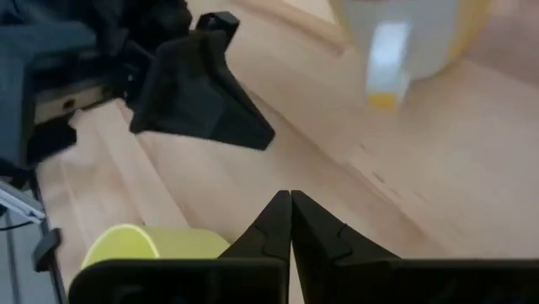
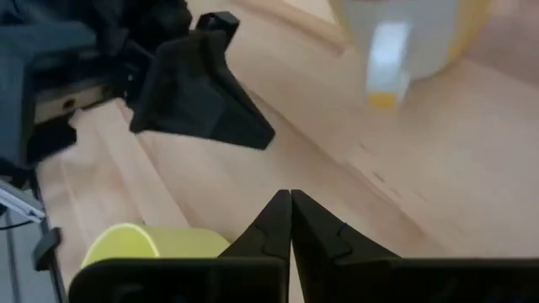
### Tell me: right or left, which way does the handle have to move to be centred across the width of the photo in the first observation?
left

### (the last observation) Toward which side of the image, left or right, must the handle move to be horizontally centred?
left

